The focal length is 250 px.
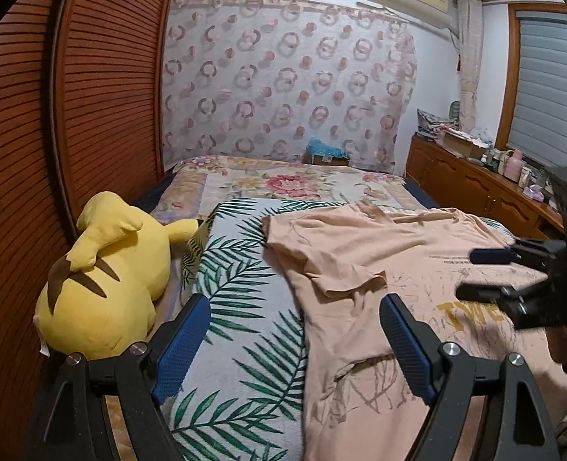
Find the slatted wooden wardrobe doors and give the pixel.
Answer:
[76, 121]

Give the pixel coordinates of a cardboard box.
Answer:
(337, 162)

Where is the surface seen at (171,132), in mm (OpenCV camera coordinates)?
(-939, -819, 1858)

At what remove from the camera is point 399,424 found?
133mm

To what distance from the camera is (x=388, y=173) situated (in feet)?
7.28

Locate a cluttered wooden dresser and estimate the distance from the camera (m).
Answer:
(485, 187), 1.286 m

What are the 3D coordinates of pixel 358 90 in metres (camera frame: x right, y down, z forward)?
(0.627, -1.192, 1.844)

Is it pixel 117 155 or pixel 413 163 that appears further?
pixel 413 163

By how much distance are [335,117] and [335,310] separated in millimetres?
2068

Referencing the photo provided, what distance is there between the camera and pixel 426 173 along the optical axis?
1.95 metres

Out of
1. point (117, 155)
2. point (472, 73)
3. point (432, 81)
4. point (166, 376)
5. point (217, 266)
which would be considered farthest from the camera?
point (432, 81)

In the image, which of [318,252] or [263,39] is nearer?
[318,252]

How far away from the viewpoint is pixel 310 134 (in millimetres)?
2026

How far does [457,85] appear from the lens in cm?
176.0

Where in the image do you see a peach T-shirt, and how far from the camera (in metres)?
(362,252), 0.310 metres

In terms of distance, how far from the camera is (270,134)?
198.8 centimetres

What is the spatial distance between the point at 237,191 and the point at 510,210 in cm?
158.5

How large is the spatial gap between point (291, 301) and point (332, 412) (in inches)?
4.62

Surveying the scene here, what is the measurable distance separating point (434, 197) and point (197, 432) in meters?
2.22

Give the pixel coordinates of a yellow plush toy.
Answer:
[105,277]

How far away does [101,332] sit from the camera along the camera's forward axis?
0.29 m

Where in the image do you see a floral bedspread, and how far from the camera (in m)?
[293,183], 1.244 m

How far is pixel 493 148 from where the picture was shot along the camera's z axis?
1.44m
